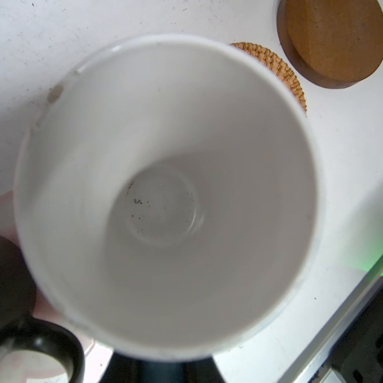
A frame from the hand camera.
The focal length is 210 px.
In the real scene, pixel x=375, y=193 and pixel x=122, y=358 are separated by 25.7 cm, point to point.
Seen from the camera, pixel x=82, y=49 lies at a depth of 15.8 cm.
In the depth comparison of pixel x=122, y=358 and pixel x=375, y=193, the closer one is pixel x=122, y=358.
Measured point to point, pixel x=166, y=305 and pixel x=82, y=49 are 18.2 cm apart.
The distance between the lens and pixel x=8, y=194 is 13.4 cm.
